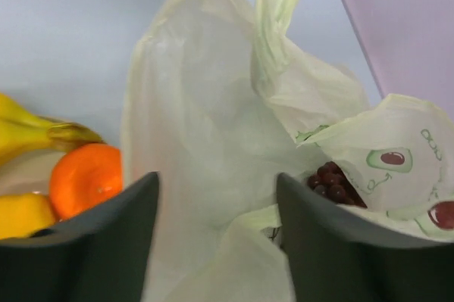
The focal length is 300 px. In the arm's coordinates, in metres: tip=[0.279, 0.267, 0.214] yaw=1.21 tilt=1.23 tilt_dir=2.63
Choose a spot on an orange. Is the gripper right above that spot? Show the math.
Orange: pixel (87, 175)
Spot straight below the gripper: (142, 207)
Gap right in the image ≈ -0.058 m
Gap up in the image ≈ 0.019 m
Image right, in the arm's axes = (cos(yaw), sin(yaw)) = (cos(1.21), sin(1.21)) = (0.353, 0.936)
Image up, in the arm's axes = (-sin(yaw), cos(yaw)) = (-0.936, 0.353)
Move = gap right × image right + gap up × image up = -0.058 × (0.353, 0.936) + 0.019 × (-0.936, 0.353) = (-0.038, -0.048) m
Goal = tip + move = (0.279, 0.267) + (-0.038, -0.048) = (0.241, 0.219) m
Distance to move = √((-0.038)² + (-0.048)²) = 0.061 m
Lined up (within 0.02 m)? 0.061 ≥ 0.02, so no
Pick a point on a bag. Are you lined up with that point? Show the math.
Bag: pixel (223, 97)
Spot straight below the gripper: (142, 207)
Gap right in the image ≈ 0.090 m
Gap up in the image ≈ 0.141 m
Image right, in the arm's axes = (cos(yaw), sin(yaw)) = (cos(1.21), sin(1.21)) = (0.353, 0.936)
Image up, in the arm's axes = (-sin(yaw), cos(yaw)) = (-0.936, 0.353)
Move = gap right × image right + gap up × image up = 0.090 × (0.353, 0.936) + 0.141 × (-0.936, 0.353) = (-0.100, 0.134) m
Goal = tip + move = (0.279, 0.267) + (-0.100, 0.134) = (0.179, 0.401) m
Distance to move = √((-0.100)² + 0.134²) = 0.167 m
Lined up (within 0.02 m)? 0.167 ≥ 0.02, so no
